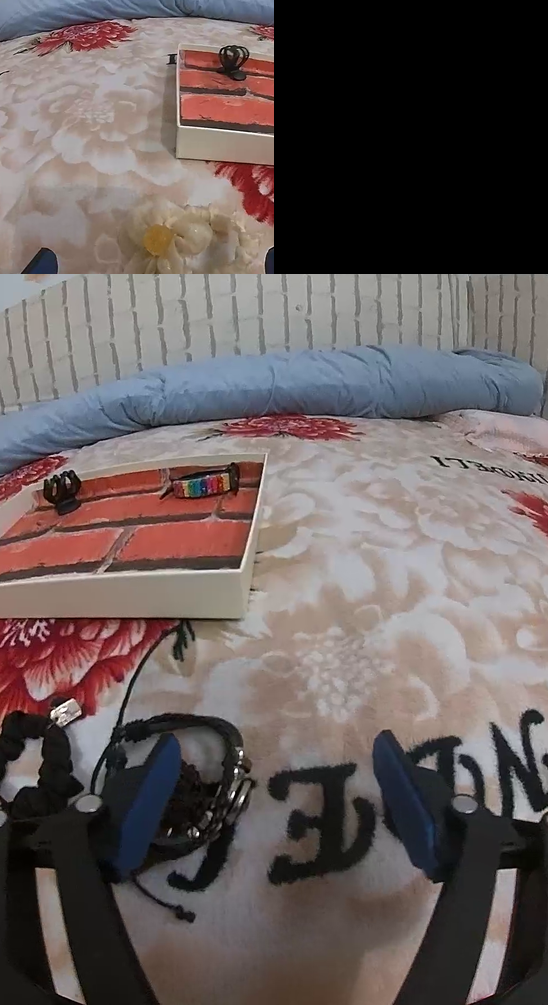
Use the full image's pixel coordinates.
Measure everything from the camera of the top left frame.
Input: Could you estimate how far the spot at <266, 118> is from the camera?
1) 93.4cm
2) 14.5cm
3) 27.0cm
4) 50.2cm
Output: 3
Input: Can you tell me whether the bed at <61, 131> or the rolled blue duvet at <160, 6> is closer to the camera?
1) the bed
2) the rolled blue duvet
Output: 1
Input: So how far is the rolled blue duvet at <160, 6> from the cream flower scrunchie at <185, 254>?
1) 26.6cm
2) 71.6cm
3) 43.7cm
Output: 2
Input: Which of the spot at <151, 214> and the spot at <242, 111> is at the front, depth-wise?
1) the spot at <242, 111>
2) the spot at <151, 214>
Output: 2
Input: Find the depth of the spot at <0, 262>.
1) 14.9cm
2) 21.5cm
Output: 1
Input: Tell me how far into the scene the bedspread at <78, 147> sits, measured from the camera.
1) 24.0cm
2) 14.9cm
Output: 1
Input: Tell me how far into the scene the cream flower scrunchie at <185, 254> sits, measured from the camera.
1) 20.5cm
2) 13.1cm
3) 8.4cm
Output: 2
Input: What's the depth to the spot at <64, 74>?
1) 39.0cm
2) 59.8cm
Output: 1
